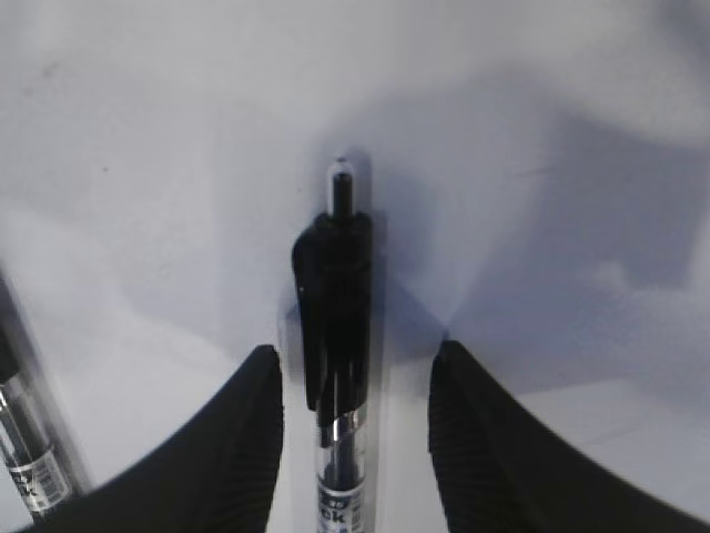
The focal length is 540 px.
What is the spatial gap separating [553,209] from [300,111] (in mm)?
51

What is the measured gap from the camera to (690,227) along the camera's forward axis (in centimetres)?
10.1

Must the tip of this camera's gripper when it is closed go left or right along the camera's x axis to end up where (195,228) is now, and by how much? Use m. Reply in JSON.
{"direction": "left", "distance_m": 0.033}

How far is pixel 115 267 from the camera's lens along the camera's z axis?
122 mm

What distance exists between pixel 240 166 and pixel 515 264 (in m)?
0.06

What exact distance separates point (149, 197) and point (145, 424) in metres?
0.06

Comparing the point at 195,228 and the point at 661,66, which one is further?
the point at 195,228

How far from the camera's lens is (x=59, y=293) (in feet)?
0.42

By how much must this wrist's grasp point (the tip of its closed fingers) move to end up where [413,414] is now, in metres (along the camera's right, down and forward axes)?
(0.014, 0.014, 0.008)

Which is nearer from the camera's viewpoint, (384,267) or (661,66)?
(661,66)

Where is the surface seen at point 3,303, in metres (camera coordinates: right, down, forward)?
(-0.084, 0.014, 0.131)

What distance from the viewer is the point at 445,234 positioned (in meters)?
0.11

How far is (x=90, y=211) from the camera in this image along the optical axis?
0.384ft

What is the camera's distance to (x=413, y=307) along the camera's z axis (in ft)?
0.38

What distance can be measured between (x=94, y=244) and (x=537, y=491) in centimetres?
10.1

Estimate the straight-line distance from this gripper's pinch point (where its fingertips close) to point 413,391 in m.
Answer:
0.02

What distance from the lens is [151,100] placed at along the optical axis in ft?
0.34

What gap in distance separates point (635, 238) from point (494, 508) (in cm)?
5.8

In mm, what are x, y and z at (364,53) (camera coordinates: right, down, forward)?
(1, -34, 96)

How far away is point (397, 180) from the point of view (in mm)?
105

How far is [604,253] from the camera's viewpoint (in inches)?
4.17

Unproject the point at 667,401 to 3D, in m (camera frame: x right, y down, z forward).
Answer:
(0.067, 0.033, 0.118)

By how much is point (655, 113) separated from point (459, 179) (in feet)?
0.11

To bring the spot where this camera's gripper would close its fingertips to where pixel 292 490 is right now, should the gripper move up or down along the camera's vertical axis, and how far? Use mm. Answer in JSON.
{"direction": "down", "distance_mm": 39}
